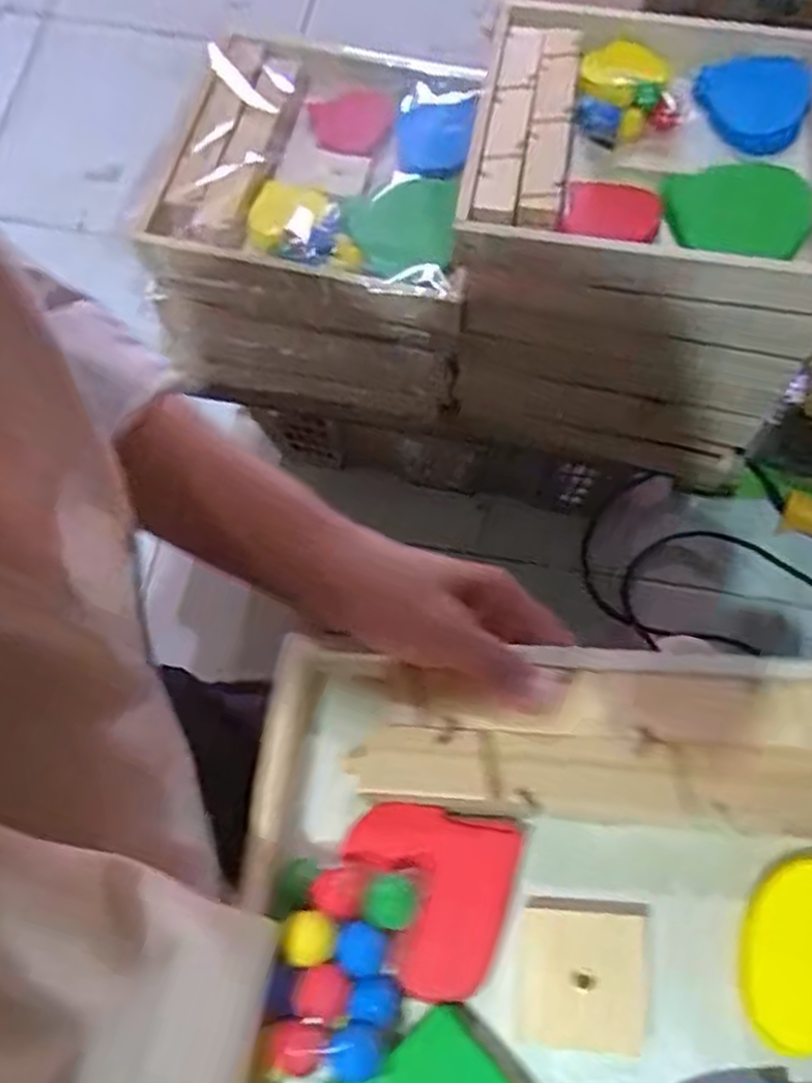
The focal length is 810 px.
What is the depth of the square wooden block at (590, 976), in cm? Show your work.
Edges: (581, 901), (581, 1052)
Real span ≈ 5.9 cm
Span in the image = 1052 - 901 = 151 px
Distance from the camera = focal length · real span / span in the image = 810 · 5.9 / 151 = 31.6 cm
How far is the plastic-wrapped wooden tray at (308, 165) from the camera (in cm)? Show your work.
Edges: (164, 152), (456, 198)
Real span ≈ 25.7 cm
Span in the image = √((456 - 164)² + (198 - 152)²) = 296 px
Distance from the camera = focal length · real span / span in the image = 810 · 25.7 / 296 = 70.3 cm
